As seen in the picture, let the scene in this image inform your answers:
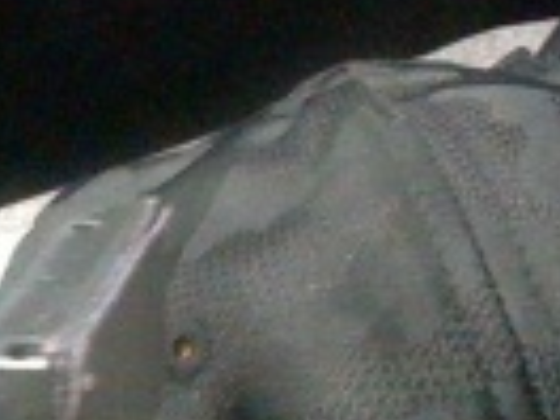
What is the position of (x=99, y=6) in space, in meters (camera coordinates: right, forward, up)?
(-0.205, 1.066, 0.233)

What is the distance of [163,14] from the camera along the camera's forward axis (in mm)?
1111

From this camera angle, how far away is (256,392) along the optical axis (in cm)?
14.3

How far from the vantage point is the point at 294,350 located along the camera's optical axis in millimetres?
144

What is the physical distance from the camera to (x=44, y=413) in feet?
0.261

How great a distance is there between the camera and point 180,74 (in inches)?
46.13

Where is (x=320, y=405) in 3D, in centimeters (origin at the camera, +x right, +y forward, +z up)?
(0.6, 13.7, -2.9)

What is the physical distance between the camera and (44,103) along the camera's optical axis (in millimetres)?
1095

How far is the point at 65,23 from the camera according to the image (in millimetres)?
1054

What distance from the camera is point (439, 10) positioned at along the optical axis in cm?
133.6

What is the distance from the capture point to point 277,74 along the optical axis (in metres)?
1.251
